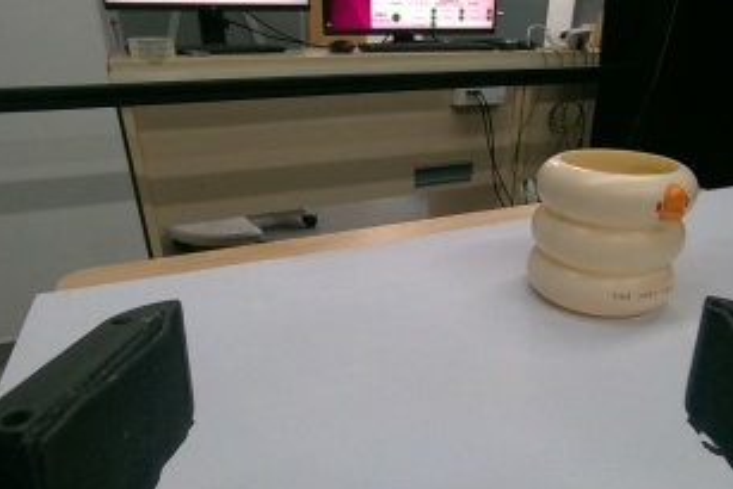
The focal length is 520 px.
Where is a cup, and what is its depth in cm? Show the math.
Pixel: (607, 234)
Endpoints: (531, 221), (684, 244)
Size in pixels = sqrt((684 - 531)**2 + (244 - 221)**2) = 155 px
Physical size ~ 10.0 cm
Depth = focal length * physical size / size in pixels = 520 * 10.0 / 155 = 33.5 cm
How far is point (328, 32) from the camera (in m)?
1.67
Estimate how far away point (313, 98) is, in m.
1.42
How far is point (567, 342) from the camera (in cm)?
33.4
